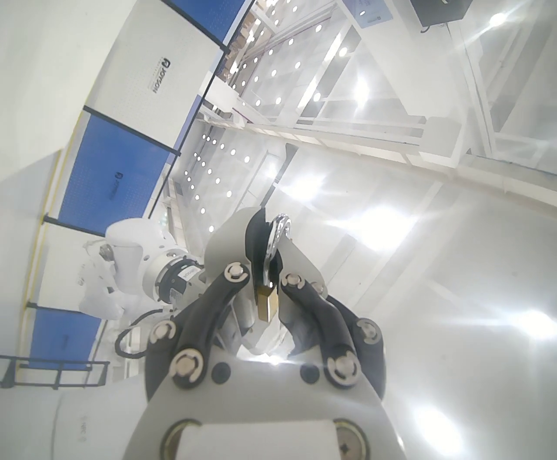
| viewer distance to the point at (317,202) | 6.6 m |
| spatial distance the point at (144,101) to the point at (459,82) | 4.8 m |
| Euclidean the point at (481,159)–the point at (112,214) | 7.0 m |
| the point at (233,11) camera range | 2.4 m |
